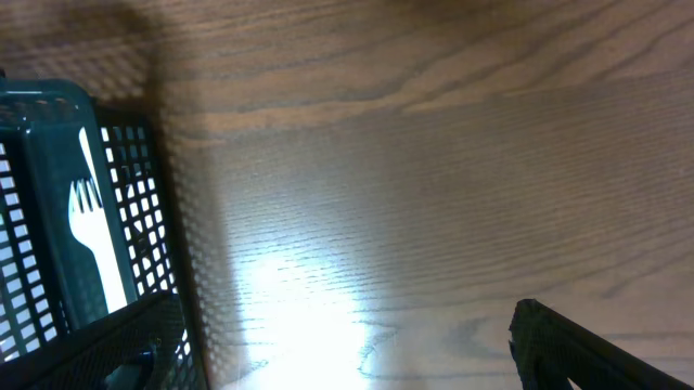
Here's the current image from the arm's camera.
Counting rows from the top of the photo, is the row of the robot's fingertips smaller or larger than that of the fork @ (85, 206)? Larger
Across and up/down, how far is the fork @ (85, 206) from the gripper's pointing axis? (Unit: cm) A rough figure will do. Left by 20 cm, down by 5 cm
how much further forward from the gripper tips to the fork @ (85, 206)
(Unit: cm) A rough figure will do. 17 cm
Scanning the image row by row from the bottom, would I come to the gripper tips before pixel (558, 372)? No
